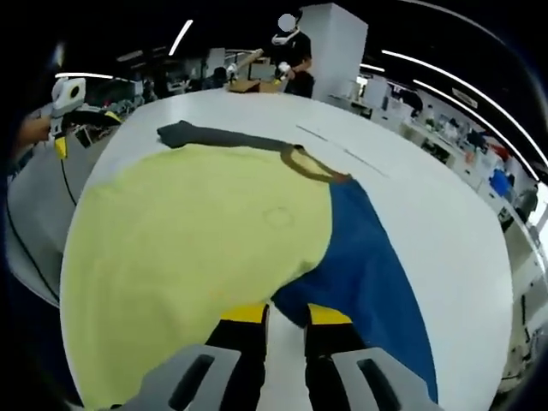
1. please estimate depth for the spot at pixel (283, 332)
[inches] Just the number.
4.6
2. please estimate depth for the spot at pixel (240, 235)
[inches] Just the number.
6.7
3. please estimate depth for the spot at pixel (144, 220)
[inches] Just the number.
6.6
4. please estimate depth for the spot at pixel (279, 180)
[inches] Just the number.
9.7
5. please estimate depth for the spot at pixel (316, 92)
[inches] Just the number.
82.2
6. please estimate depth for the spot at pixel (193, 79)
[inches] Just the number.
131.0
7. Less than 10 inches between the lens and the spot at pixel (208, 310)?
yes
